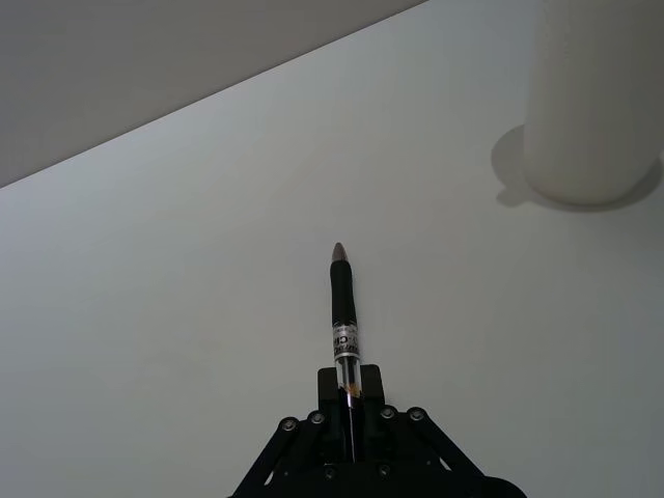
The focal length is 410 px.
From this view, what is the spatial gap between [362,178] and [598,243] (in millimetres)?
148

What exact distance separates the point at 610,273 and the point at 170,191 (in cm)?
29.2

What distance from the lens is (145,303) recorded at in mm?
250

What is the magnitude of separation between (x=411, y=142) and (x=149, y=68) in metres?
0.240

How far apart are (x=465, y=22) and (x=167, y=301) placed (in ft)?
1.256

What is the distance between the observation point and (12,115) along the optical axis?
330mm

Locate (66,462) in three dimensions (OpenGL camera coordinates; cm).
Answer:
(-12.9, -10.6, -19.6)

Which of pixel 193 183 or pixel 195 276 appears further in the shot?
pixel 193 183

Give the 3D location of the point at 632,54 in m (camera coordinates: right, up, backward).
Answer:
(0.118, 0.075, -0.160)

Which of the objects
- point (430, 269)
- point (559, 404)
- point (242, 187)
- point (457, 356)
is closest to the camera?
point (559, 404)

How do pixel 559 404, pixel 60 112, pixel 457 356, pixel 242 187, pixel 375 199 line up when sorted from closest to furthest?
pixel 559 404, pixel 457 356, pixel 375 199, pixel 242 187, pixel 60 112

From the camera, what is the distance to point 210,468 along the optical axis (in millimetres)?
183

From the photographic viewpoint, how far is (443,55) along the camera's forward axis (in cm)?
37.4

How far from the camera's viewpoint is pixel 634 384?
0.572ft

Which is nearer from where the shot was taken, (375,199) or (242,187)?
(375,199)

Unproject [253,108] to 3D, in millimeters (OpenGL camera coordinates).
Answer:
(-72, 121, -366)

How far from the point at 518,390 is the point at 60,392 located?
0.772 feet

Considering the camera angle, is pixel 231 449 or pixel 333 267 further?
pixel 333 267

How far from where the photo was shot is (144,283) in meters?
0.259

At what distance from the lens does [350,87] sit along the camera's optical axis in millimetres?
363

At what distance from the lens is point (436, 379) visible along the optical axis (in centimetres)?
19.1

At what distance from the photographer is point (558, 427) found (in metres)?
0.169

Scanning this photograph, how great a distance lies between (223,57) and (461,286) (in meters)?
0.308
